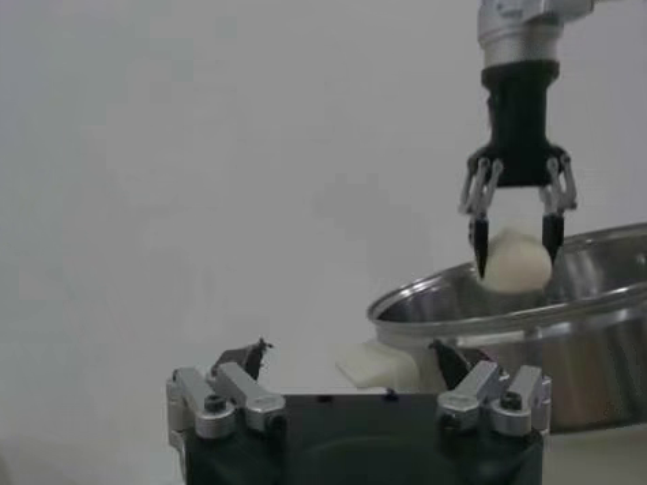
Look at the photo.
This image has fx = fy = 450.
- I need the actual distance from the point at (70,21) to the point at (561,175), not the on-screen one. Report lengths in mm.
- Close to 680 millimeters.
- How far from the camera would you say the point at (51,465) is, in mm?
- 683 millimeters or so.
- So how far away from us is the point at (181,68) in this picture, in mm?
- The camera is 667 millimeters from the point at (181,68).
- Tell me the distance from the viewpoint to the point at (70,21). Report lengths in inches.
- Close to 25.4 inches.
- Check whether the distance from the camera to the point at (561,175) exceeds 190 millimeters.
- Yep.
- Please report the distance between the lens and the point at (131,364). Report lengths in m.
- It's about 0.687 meters away.
